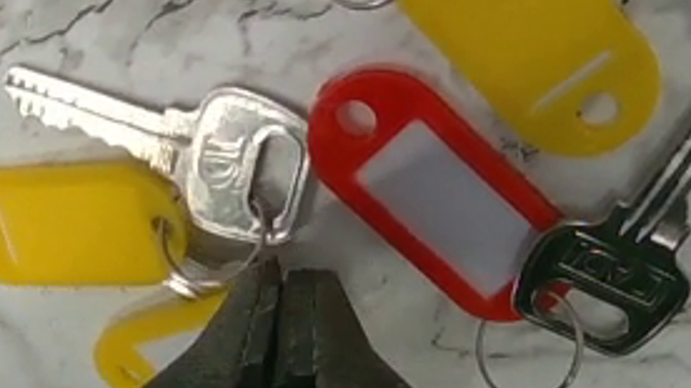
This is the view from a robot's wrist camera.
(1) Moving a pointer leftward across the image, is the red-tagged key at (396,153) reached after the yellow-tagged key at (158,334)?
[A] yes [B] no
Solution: B
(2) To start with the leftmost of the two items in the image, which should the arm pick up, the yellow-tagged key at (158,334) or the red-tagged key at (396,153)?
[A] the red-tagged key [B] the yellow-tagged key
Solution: B
